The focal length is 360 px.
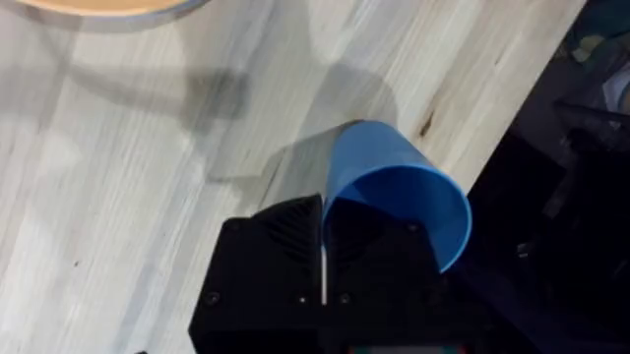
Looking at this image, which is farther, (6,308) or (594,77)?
(594,77)

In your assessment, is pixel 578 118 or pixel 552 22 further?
pixel 578 118

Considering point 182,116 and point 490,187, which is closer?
point 182,116

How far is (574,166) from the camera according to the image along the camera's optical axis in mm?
1692

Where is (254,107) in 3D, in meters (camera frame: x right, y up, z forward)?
(-0.044, 0.043, 0.243)

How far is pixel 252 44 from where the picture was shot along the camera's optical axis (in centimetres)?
22.8

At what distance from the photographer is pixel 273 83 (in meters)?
0.241

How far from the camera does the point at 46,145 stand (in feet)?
0.702

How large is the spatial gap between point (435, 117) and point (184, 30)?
0.193m

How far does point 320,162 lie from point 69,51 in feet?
0.555

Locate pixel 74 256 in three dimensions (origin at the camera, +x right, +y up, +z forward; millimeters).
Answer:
(-165, -57, 243)

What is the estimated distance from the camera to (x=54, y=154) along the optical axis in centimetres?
21.7

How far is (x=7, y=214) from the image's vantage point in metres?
0.221

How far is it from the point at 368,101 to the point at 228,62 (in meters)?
0.103

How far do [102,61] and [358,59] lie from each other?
16.0 centimetres

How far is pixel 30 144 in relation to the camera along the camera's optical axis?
0.692ft

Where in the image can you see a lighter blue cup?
(394, 187)

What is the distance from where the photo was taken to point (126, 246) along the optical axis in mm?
251
